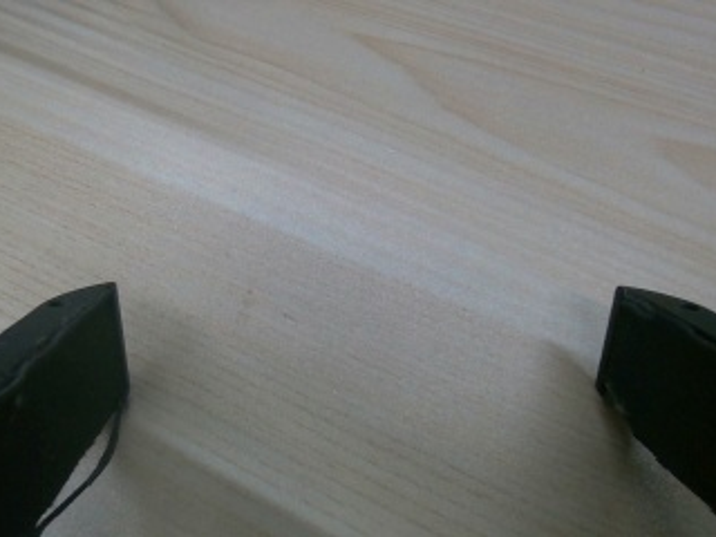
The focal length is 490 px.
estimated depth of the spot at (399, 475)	0.095 metres
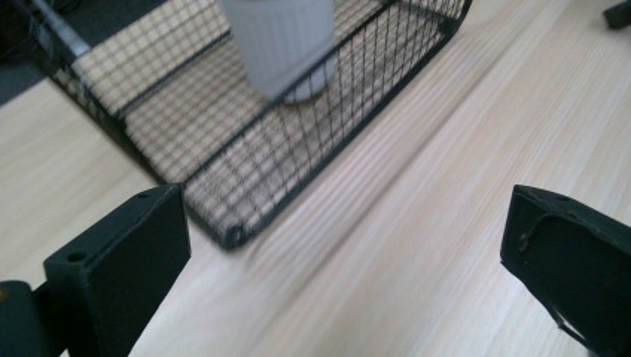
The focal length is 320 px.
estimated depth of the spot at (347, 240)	0.239 metres
